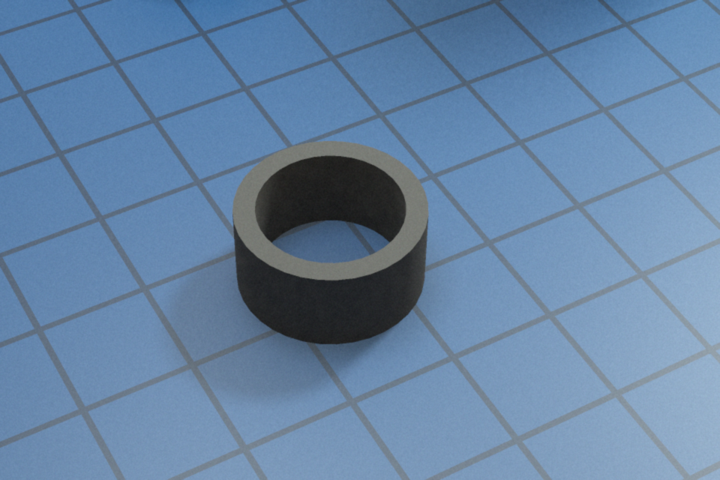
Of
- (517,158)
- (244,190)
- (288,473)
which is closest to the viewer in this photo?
(288,473)

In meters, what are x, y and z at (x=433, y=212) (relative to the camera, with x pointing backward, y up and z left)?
(-0.862, 0.015, -0.040)

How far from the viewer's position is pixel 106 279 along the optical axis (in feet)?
2.709

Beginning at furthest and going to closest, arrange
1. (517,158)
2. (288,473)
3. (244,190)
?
1. (517,158)
2. (244,190)
3. (288,473)

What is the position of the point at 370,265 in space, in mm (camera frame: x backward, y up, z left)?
(-769, -13, -5)

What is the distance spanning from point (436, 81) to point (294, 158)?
0.493 ft

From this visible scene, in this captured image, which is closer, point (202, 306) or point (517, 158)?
point (202, 306)

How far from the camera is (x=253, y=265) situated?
78.1cm

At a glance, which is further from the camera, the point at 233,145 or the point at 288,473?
the point at 233,145

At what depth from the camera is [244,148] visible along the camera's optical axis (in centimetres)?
89.6

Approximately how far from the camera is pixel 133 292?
2.690ft

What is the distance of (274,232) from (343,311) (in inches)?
3.24

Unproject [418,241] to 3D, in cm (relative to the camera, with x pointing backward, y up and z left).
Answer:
(-78.1, -0.1, -2.9)

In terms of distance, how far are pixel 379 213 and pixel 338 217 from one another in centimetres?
2.7

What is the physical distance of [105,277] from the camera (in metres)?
0.827

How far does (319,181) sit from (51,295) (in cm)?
15.1

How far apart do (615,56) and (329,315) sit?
0.284 meters

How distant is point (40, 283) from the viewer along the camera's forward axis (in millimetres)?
823

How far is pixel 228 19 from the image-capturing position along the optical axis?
97.5cm

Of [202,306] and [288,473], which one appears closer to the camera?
[288,473]

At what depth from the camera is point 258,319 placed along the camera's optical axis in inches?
31.81

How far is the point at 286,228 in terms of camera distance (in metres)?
0.849

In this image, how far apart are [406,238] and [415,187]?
0.036 metres
